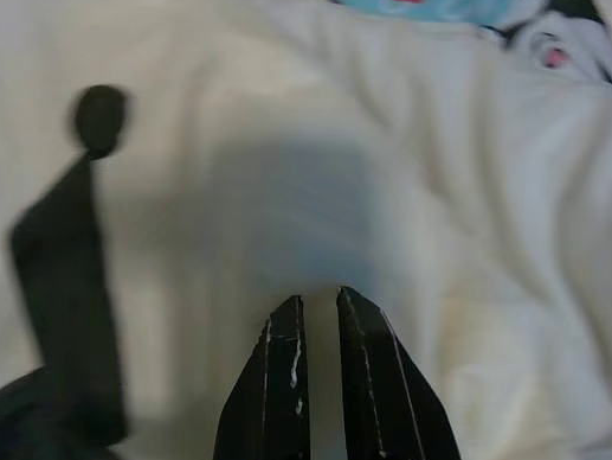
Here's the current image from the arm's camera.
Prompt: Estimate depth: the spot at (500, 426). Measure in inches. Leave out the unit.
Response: 5.0

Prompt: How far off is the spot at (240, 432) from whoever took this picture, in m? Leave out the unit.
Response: 0.072

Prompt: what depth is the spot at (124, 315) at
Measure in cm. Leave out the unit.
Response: 13.3

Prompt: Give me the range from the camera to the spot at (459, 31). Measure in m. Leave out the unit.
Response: 0.229

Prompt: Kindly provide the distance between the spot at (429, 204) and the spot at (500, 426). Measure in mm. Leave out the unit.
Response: 63

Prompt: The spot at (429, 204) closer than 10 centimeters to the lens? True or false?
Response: False.

